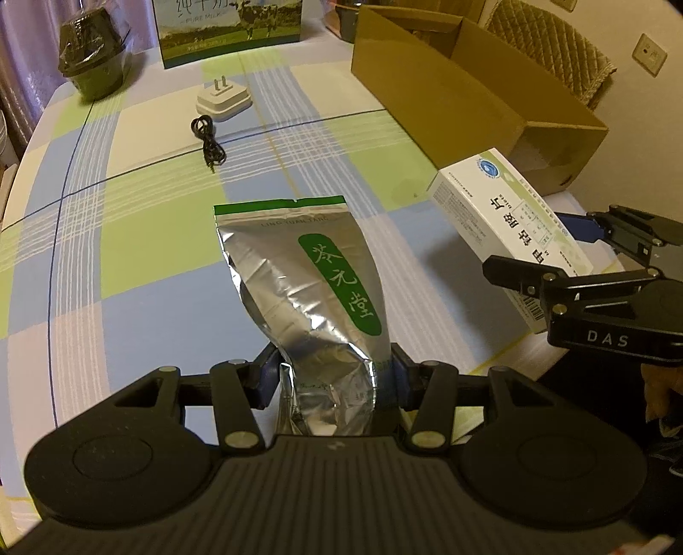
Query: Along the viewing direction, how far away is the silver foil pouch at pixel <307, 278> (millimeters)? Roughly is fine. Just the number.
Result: 133
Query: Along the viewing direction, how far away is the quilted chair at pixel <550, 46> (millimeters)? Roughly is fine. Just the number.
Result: 545
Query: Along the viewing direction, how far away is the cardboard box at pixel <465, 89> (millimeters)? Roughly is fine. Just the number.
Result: 256
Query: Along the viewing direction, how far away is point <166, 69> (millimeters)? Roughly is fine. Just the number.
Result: 438
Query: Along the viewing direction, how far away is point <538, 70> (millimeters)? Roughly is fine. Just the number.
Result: 324
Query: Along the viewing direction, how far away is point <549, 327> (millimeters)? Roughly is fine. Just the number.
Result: 118
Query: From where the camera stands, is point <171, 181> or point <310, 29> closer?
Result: point <171, 181>
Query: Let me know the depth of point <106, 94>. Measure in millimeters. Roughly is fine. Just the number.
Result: 390
